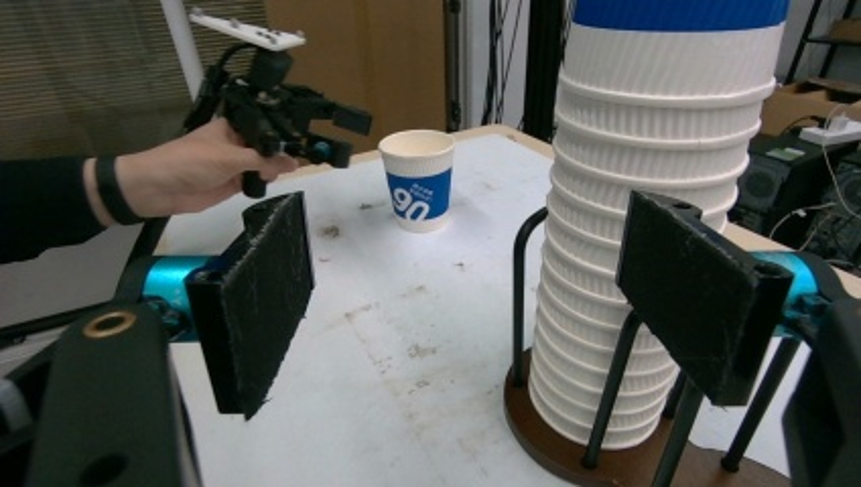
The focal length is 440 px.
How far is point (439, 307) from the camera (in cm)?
37.5
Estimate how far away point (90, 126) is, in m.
1.802
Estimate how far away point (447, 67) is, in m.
2.045
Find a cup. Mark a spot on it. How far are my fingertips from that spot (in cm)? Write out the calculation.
Where the fingertips would meet: pixel (465, 268), depth ≈ 11.2 cm
Cup: pixel (429, 191), depth ≈ 44.9 cm
Forward = object depth - fingertip depth = 44.9 - 11.2 = 33.7 cm
Right of the fingertips ≈ -0.9 cm
Down from the fingertips ≈ -5.8 cm
Straight-line distance = √(forward² + right² + down²) = √(33.7² + (-0.9)² + (-5.8)²) = 34.2 cm
